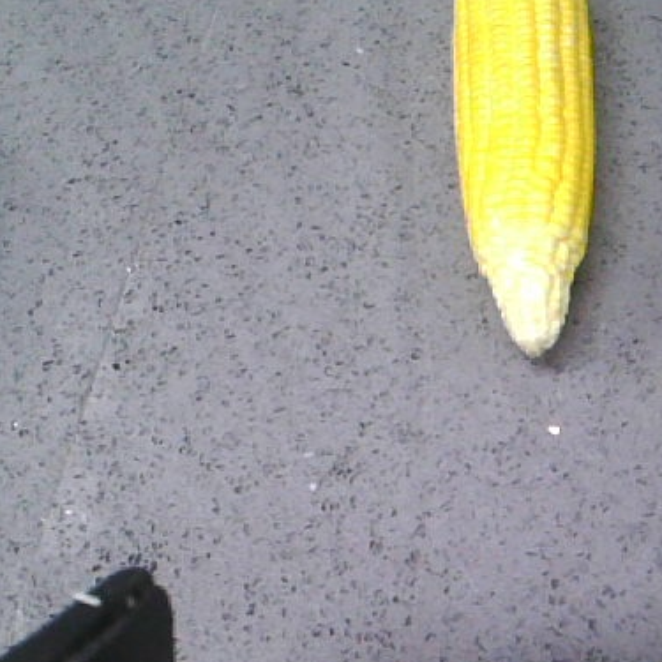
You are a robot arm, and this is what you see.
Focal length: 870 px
Prompt: What's the remaining forward stroke to the corn at column 525, row 142? Tell me briefly.
Response: 18.9 cm.

Prompt: Need the vertical delta between the gripper's pointing axis and the corn at column 525, row 142 in gripper coordinates. Answer in a sentence.
Response: It's 4.6 cm up.

Prompt: Looking at the image, how far left or right of the fingertips is the corn at column 525, row 142? Tell me briefly.
Response: Roughly 2.1 cm right.

